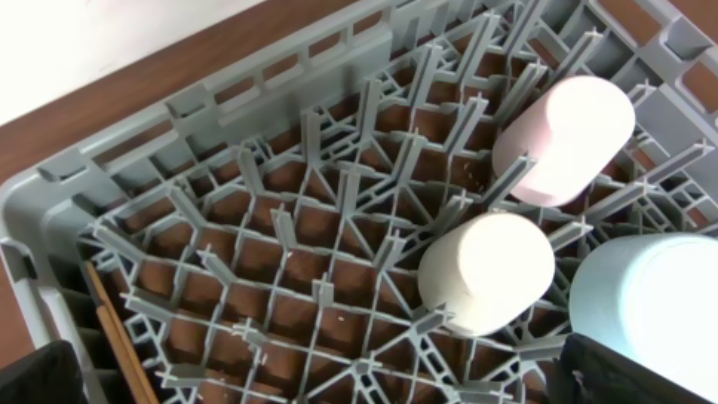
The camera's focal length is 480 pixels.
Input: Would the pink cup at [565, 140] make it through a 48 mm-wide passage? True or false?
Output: false
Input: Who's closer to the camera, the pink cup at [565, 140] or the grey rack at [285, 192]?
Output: the pink cup
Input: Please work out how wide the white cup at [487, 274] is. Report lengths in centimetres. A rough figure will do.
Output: 8 cm
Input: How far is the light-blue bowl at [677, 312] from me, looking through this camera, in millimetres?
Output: 273 mm
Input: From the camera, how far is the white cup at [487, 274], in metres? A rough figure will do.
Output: 0.28 m
